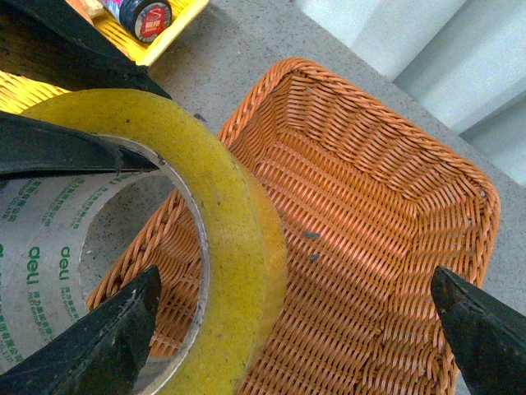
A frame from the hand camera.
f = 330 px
<question>Of right or left, which half of the picture lacks the part of the yellow tray at x=20, y=92?</question>
<answer>Right</answer>
<question>To make the centring error on the basket at x=379, y=205 worse, should the camera be rotated right or left?</question>
<answer>Left</answer>
